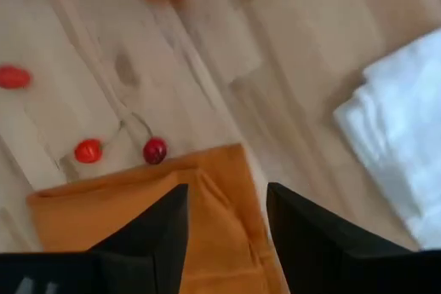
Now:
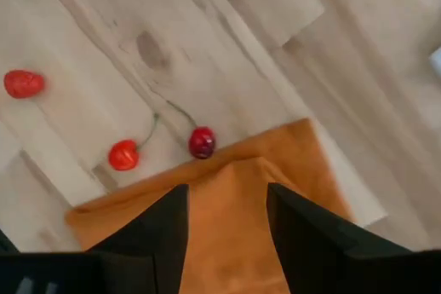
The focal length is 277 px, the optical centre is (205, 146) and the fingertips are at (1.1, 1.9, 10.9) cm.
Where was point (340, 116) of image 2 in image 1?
[266, 146]
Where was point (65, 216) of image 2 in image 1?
[27, 199]
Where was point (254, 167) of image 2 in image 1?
[194, 177]
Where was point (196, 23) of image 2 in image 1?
[164, 55]
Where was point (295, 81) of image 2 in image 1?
[235, 113]
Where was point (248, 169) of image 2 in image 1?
[189, 178]
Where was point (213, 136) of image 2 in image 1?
[165, 147]
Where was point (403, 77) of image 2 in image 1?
[313, 123]
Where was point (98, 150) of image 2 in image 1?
[66, 144]
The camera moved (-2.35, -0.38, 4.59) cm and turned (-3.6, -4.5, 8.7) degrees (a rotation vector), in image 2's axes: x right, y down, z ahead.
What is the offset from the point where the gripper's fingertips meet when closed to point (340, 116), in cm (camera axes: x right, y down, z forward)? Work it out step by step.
Match in image 1: (266, 146)
Lens distortion: small
With the camera's turn undone = (266, 146) rotated by (3.6, 4.5, -8.7) degrees = (287, 117)
Parallax in x = 287 - 340 = -53 px
Pixels from centre = 287 - 205 = 82 px
Depth = (focal length * move right - pixels from centre * move ahead) / parallax = (277 * (-2.35) - 82 * 4.59) / (-53) = (-650.95 - 376.38) / (-53) = -1027.33 / (-53) = 19.4 cm
Right of the camera: about 9.6 cm
Down from the camera: about -2.2 cm
Offset = (right, down, depth) - fingertips = (9.6, -2.2, 19.4) - (1.1, 1.9, 10.9) = (8.5, -4.1, 8.5) cm
Between the fingers? no
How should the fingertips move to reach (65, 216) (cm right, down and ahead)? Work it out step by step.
Match in image 1: (27, 199)
Lens distortion: small
With the camera's turn undone = (27, 199) rotated by (3.6, 4.5, -8.7) degrees = (66, 202)
Parallax in y = 202 - 216 = -14 px
Pixels from centre = 202 - 146 = 56 px
Depth = (focal length * move down - pixels from centre * move ahead) / parallax = (277 * (-0.38) - 56 * 4.59) / (-14) = (-105.26 - 257.04) / (-14) = -362.3 / (-14) = 25.9 cm
Right of the camera = (x - centre x) * depth / focal length = (65 - 205) * 25.9 / 277 = -13.1 cm
Down from the camera = (y - centre y) * depth / focal length = (216 - 146) * 25.9 / 277 = 6.5 cm
Offset = (right, down, depth) - fingertips = (-13.1, 6.5, 25.9) - (1.1, 1.9, 10.9) = (-14.2, 4.6, 15.0) cm
Between the fingers? no
